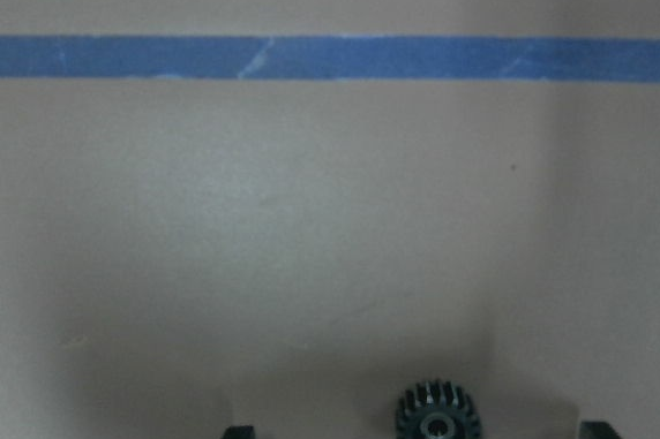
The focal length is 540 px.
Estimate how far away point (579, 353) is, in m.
0.14
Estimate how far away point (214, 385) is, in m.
0.15
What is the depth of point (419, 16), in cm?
12.6
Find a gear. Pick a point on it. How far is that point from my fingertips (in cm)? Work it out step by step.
Where the fingertips would meet: at (413, 435), depth: about 16.0 cm
Gear: at (436, 421), depth: about 13.9 cm
Ahead = object depth - fingertip depth = 13.9 - 16.0 = -2.1 cm
Right of the fingertips: about 0.4 cm
Down from the fingertips: about -1.1 cm
Total distance = sqrt(ahead^2 + right^2 + down^2) = sqrt((-2.1)^2 + 0.4^2 + (-1.1)^2) = 2.4 cm
